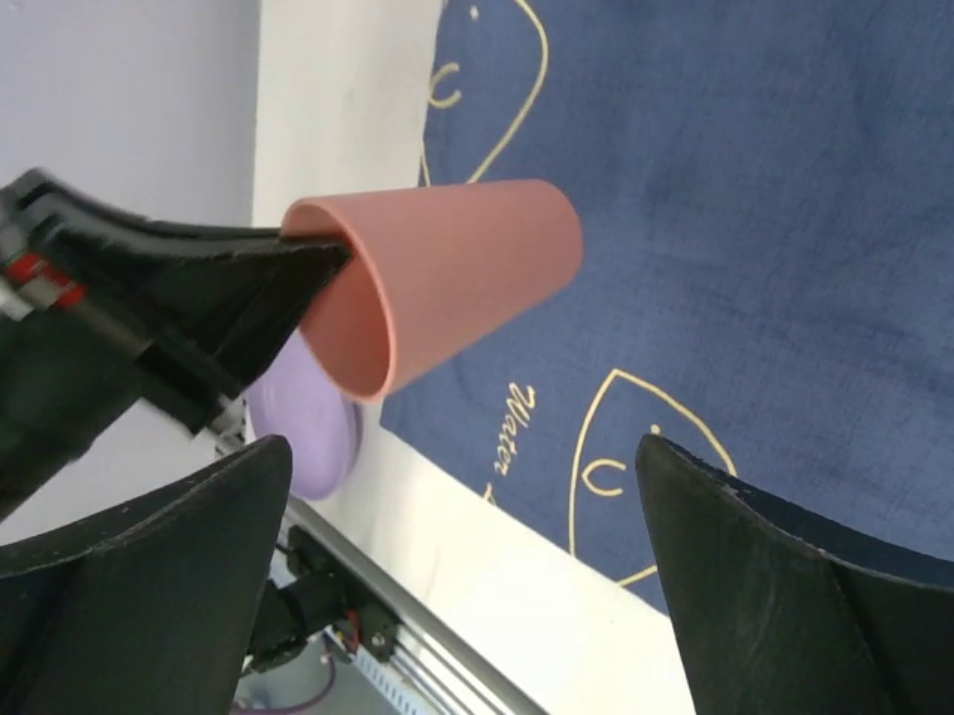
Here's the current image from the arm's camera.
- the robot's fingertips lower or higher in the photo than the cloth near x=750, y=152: Lower.
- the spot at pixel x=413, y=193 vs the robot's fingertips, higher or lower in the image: Higher.
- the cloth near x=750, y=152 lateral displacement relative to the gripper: Right by 16 centimetres.
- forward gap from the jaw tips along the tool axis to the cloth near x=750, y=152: 21 centimetres.
